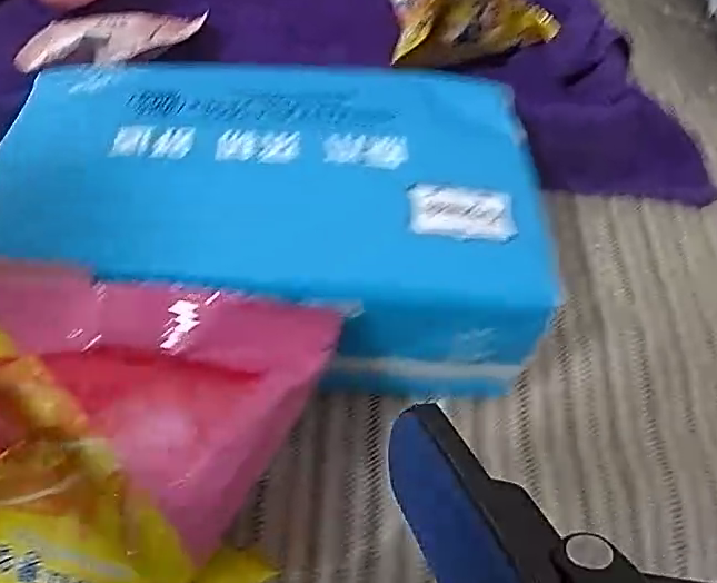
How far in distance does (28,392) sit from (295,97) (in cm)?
11.2

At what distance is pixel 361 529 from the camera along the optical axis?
18.1 centimetres

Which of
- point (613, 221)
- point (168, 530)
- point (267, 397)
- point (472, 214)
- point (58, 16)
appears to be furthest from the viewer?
point (58, 16)

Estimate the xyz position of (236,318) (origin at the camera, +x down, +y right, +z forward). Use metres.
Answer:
(0.006, -0.027, 0.152)

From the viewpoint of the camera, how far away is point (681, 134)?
26.0cm

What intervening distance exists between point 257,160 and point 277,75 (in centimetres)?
4.0

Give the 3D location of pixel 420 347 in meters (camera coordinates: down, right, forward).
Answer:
(0.014, 0.016, 0.177)

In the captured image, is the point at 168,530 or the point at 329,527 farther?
the point at 329,527

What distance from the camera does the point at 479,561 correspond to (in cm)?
8.9

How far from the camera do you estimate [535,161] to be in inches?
9.83

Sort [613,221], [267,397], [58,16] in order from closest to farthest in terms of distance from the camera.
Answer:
[267,397], [613,221], [58,16]

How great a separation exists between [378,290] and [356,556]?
0.07m

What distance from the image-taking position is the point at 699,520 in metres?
0.19

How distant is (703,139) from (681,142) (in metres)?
0.05

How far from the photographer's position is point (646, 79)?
32.4 cm

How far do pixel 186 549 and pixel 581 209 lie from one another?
0.645 ft

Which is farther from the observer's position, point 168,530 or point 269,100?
point 269,100

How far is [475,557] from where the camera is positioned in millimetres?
90

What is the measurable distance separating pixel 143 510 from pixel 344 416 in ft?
0.28

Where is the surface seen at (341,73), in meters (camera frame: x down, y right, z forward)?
(-0.066, -0.003, 0.202)

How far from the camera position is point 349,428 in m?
0.20

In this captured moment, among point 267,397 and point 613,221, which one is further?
point 613,221

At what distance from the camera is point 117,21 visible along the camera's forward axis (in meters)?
0.27
